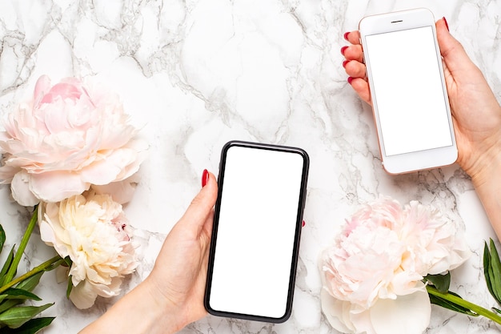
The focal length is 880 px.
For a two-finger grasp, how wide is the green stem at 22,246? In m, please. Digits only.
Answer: 0.005
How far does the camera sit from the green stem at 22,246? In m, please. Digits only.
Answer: 0.749
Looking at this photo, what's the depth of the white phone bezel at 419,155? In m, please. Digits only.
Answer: 0.781
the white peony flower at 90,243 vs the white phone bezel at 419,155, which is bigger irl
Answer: white phone bezel
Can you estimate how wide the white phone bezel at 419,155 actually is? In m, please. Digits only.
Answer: 0.066
